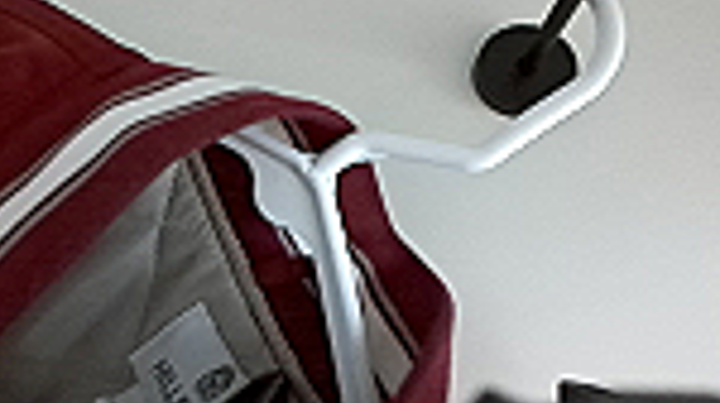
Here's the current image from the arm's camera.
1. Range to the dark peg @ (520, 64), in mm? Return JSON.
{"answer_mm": 191}
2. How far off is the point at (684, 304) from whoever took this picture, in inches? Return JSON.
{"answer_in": 6.9}
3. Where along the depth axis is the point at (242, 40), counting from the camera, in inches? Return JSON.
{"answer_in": 8.2}
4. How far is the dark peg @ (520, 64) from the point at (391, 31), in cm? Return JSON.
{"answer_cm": 6.1}
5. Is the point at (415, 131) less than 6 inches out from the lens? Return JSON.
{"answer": false}
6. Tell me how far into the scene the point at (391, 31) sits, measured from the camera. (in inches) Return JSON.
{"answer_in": 8.2}
